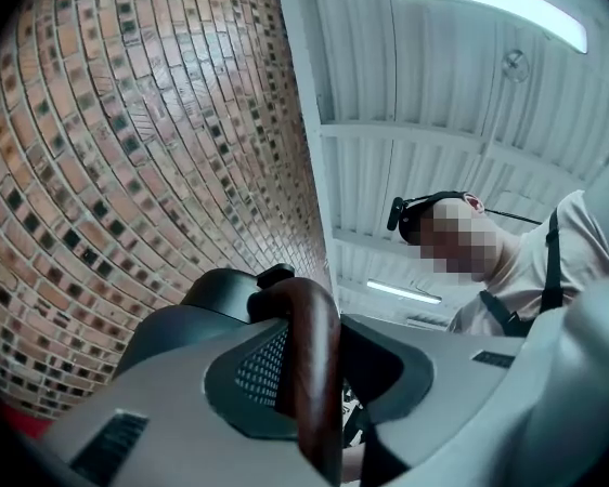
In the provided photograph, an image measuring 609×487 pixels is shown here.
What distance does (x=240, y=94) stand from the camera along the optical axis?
1.739 feet

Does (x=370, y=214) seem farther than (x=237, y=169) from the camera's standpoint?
Yes

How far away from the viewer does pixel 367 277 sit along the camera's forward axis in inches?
129.38

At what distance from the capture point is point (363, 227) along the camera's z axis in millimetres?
2239

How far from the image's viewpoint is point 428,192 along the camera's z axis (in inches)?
53.19

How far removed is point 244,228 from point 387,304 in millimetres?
4177

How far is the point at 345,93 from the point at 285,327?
1.692 m

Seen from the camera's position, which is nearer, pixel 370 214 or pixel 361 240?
pixel 370 214

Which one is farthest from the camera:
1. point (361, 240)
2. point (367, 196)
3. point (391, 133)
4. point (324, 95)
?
point (361, 240)

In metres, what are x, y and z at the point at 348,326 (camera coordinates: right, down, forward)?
(0.024, 0.048, 0.087)

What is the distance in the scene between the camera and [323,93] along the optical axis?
1129mm

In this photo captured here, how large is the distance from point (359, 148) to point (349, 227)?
1.221 m

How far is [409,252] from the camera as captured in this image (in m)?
1.985

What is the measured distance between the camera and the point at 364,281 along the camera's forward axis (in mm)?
3486

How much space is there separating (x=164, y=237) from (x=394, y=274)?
3.154m

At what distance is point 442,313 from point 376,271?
2.208m

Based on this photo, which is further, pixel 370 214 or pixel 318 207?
pixel 370 214

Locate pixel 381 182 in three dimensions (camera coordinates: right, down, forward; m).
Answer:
(0.831, -0.649, 1.557)

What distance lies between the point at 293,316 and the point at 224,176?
0.724m

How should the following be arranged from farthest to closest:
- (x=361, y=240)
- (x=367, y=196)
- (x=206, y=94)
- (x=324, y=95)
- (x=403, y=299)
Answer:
(x=403, y=299), (x=361, y=240), (x=367, y=196), (x=324, y=95), (x=206, y=94)

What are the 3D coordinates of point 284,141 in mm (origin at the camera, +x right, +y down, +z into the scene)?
(-132, -628, 890)

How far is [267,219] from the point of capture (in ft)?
3.219

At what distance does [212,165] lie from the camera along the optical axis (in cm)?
57.4
